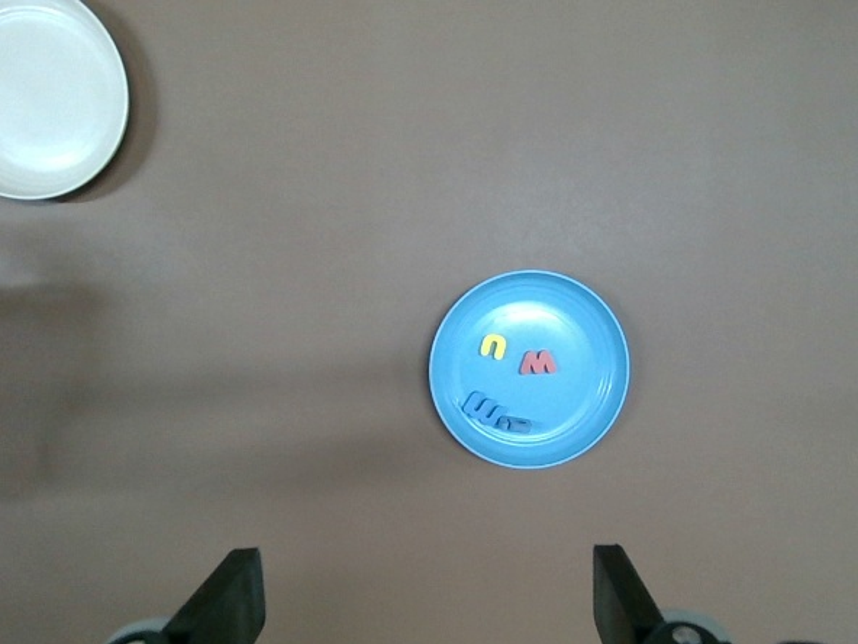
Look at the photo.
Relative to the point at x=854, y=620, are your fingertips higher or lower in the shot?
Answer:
higher
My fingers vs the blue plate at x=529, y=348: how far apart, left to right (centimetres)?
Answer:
right by 7.8
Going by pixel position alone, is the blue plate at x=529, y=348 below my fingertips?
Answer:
no
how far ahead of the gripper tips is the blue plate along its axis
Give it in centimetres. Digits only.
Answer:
40.9
